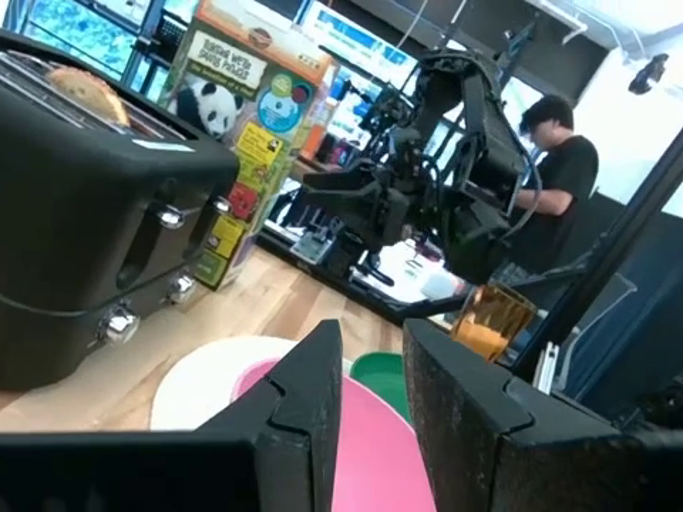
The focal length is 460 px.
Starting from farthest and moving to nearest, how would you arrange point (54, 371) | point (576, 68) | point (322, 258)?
1. point (576, 68)
2. point (322, 258)
3. point (54, 371)

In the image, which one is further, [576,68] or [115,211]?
[576,68]

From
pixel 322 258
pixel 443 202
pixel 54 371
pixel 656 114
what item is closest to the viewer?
pixel 54 371

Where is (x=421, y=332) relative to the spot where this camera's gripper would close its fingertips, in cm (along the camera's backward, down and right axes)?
(1.2, -0.4, 0.9)

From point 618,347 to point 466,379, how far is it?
12.217 feet

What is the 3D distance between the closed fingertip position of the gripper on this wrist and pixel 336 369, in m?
0.03

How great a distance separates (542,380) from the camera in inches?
29.01

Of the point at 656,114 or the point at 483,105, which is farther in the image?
the point at 656,114

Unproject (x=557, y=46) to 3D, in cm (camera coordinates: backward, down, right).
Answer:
(-447.1, -201.9, 207.0)

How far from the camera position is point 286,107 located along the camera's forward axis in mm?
500

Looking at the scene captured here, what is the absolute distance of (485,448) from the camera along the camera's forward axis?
0.205 feet

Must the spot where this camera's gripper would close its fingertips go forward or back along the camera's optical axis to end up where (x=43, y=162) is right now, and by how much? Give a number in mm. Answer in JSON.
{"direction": "forward", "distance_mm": 132}

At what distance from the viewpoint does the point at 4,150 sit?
0.791 ft

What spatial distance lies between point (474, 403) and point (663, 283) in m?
3.75

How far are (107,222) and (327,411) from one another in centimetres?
23.9

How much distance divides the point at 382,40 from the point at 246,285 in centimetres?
409.6

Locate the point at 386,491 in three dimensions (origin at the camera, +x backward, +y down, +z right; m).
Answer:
(-0.316, 0.162, 0.031)

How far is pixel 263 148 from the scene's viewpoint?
506 mm

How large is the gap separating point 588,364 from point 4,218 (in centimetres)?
378.0

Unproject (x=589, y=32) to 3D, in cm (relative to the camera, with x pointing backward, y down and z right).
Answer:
(-436.2, -210.2, 232.5)

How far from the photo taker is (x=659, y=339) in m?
3.02

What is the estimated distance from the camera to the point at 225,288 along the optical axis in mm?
570

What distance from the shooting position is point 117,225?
0.889ft

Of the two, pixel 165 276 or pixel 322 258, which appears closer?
pixel 165 276

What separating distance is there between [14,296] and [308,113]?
33.6 centimetres

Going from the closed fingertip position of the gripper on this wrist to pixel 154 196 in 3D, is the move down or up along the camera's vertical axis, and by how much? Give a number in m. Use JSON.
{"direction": "up", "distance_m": 0.058}

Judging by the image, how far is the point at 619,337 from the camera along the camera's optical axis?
325.2 cm
